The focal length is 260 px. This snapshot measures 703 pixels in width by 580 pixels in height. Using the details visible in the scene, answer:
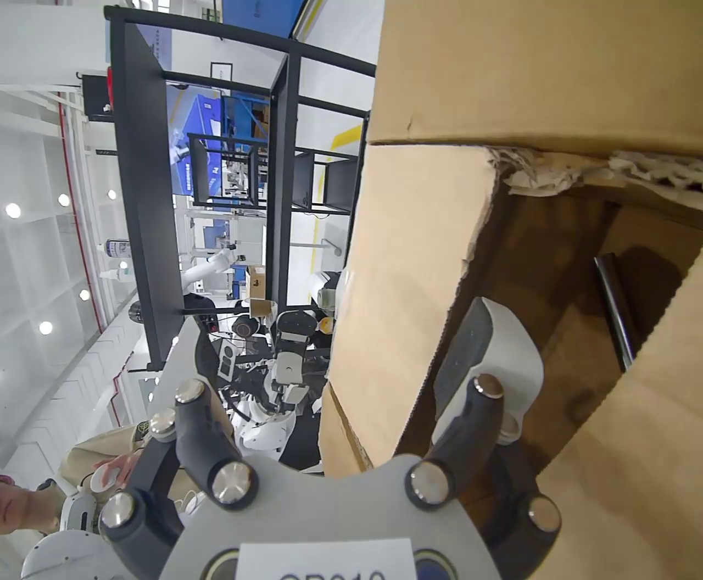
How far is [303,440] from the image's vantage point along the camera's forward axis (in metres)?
0.797

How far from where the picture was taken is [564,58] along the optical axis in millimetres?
69

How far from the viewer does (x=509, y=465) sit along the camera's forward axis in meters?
0.076

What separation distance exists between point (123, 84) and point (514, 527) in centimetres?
74.4

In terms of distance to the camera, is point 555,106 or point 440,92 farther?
point 440,92

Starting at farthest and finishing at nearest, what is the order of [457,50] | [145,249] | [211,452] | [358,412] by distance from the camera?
1. [145,249]
2. [358,412]
3. [457,50]
4. [211,452]

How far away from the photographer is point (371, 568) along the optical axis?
0.046m

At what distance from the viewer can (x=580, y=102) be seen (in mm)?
67

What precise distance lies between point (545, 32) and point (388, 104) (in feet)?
0.342

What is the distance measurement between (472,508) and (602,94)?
25.4 cm

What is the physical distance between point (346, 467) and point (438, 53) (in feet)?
0.994

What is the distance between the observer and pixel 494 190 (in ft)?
0.326

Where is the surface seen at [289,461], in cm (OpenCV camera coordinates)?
(-15.8, 48.6, 75.1)

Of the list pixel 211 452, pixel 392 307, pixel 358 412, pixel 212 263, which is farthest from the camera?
pixel 212 263

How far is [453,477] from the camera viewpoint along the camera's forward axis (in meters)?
0.060

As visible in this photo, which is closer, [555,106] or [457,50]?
[555,106]

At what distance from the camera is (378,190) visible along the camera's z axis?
0.181 m

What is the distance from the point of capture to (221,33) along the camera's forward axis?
457 mm

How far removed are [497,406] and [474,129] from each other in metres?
0.101

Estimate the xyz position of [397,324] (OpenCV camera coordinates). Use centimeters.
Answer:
(3.2, 2.3, 16.8)

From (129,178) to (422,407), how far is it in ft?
2.183

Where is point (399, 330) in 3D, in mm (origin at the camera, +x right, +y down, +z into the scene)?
(33, 26, 167)

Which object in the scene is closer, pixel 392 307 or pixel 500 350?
pixel 500 350
